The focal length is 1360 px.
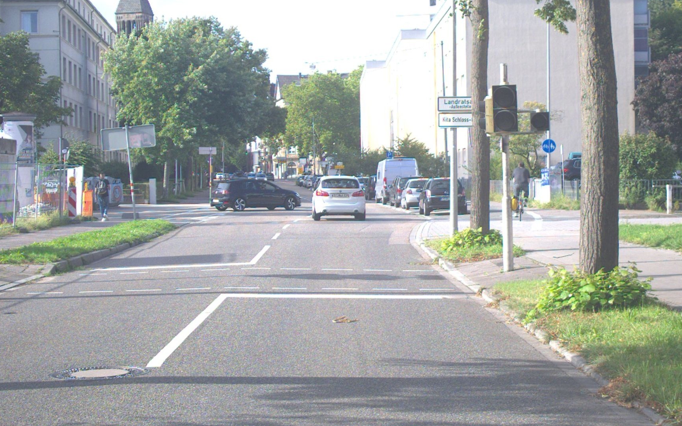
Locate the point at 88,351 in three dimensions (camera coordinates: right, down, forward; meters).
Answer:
(-2.39, 1.30, 12.80)

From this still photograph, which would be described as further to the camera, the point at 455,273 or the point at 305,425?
the point at 455,273

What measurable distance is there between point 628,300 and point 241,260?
14.4m

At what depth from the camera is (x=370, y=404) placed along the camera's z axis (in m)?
9.62

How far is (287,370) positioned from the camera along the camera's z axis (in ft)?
37.2

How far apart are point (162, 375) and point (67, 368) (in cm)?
110

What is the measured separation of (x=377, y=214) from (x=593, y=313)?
107 feet

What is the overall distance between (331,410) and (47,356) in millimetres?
4093

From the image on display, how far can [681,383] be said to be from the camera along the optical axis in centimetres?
977

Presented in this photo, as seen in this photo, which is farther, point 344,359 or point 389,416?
point 344,359

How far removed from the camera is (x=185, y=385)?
407 inches

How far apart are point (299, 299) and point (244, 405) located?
881cm

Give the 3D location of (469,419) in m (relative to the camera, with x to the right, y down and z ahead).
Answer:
(0.86, 1.37, 9.09)

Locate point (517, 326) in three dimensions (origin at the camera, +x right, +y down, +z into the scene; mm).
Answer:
(1939, 1237, 14931)

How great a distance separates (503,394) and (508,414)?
0.85m

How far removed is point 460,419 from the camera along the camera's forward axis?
9.07m

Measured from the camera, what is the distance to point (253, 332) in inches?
560

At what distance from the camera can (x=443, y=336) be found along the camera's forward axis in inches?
555

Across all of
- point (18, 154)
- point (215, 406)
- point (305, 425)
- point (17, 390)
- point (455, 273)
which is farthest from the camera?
point (18, 154)

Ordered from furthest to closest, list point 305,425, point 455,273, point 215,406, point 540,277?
point 455,273 → point 540,277 → point 215,406 → point 305,425

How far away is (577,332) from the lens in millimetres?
12836

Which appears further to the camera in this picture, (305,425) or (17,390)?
(17,390)

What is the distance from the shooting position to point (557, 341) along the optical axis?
12.9 meters
